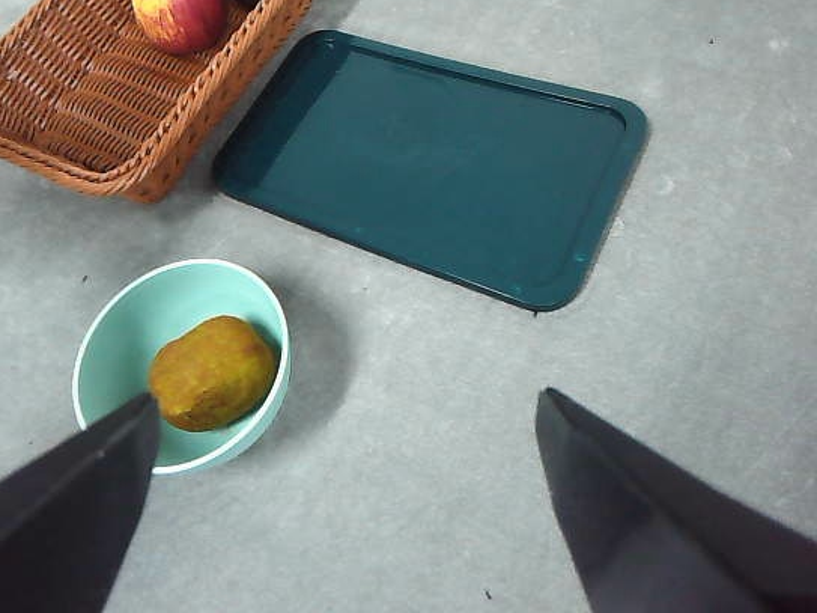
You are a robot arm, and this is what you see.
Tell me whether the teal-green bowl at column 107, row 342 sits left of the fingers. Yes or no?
yes
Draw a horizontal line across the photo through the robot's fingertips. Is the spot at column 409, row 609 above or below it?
below
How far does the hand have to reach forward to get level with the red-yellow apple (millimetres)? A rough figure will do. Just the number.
419
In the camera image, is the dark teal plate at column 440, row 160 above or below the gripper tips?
above
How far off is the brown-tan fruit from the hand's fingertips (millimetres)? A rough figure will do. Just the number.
256
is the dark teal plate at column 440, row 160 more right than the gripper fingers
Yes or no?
yes
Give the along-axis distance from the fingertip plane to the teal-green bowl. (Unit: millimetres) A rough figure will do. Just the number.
233
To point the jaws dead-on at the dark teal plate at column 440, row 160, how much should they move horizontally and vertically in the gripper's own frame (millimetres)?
62 right; 37 down
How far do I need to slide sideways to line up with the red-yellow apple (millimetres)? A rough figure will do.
122 left
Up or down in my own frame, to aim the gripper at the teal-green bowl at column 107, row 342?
down
